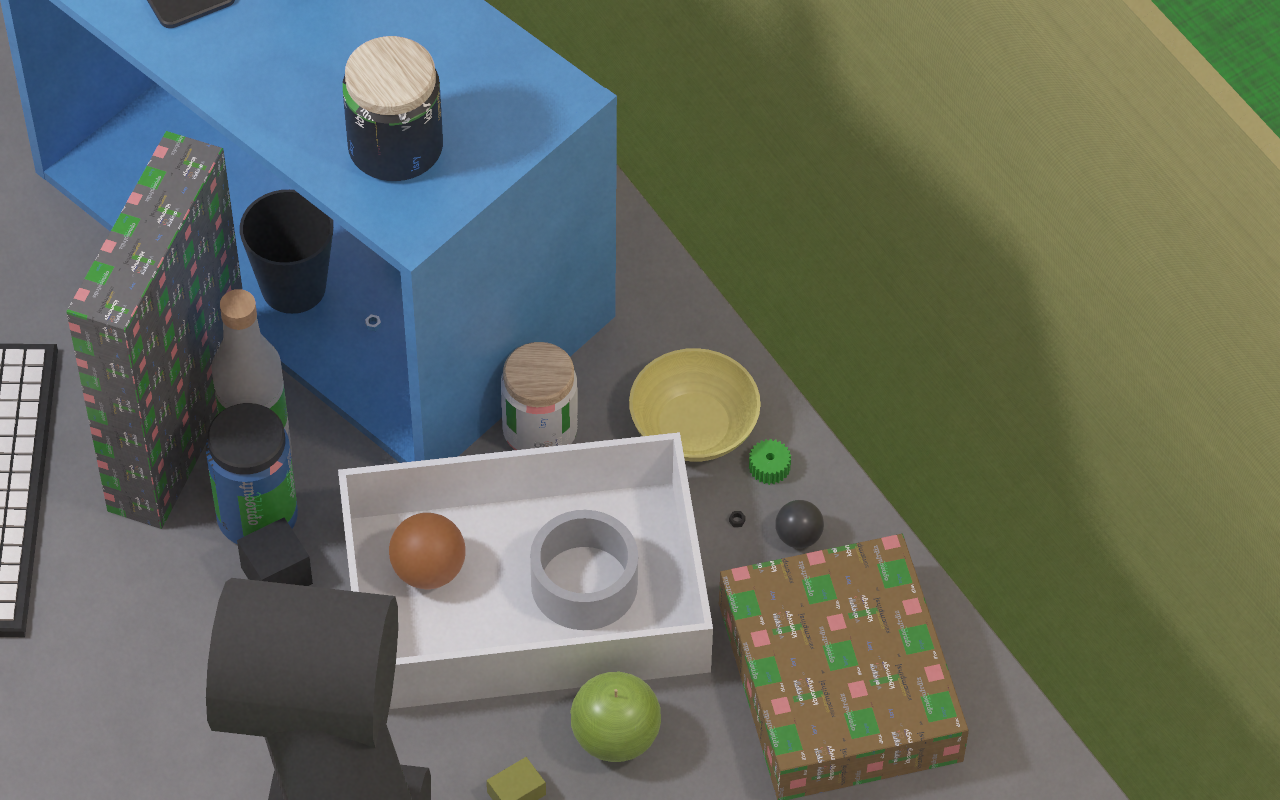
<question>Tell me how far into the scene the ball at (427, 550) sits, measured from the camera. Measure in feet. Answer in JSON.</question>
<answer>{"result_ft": 10.7}</answer>
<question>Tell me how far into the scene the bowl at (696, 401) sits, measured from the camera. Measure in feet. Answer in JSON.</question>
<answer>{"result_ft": 11.2}</answer>
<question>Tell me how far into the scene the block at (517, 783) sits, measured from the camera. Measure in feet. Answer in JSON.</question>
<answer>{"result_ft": 10.4}</answer>
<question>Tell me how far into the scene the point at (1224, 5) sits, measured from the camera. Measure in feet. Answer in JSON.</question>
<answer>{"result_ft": 15.1}</answer>
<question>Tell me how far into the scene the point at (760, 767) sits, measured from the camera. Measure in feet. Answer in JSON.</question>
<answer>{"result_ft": 10.5}</answer>
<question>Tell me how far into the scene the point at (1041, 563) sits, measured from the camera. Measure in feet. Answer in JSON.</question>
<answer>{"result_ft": 12.8}</answer>
